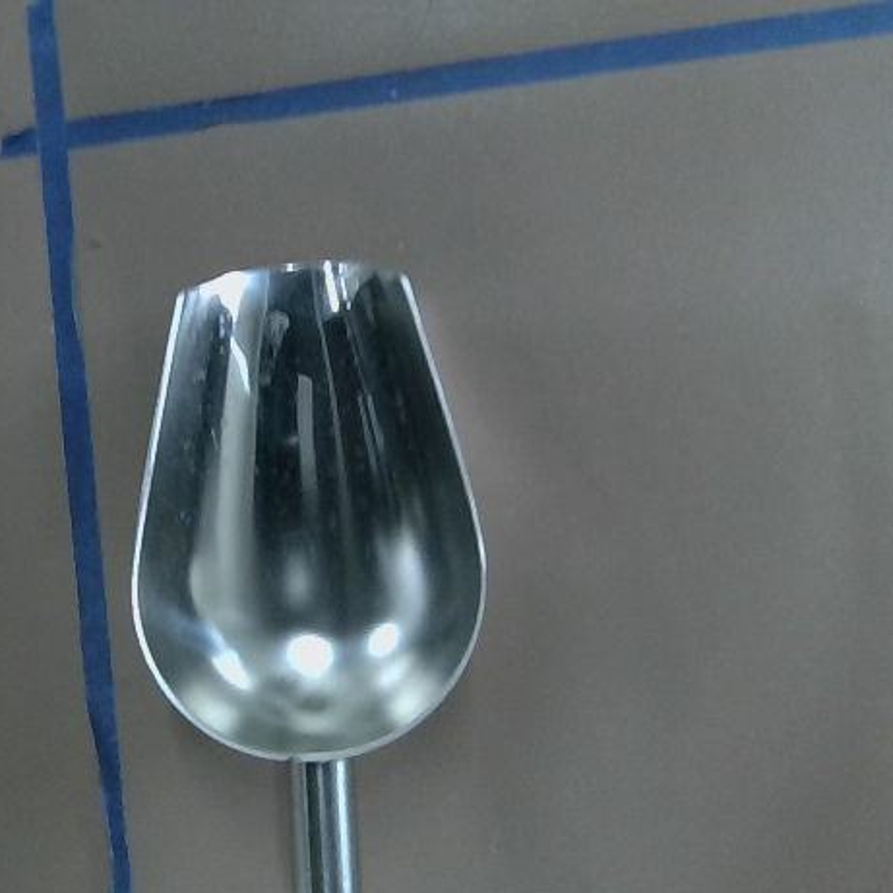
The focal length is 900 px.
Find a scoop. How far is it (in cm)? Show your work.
Position in the image: (310, 560)
Edges: (134, 595), (483, 595)
Apparent size = 483 - 134 = 349 px
Physical size ~ 10.6 cm
Distance = focal length * physical size / apparent size = 900 * 10.6 / 349 = 27.3 cm
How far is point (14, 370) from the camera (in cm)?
29.9
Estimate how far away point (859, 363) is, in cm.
27.2
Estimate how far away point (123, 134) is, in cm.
29.5
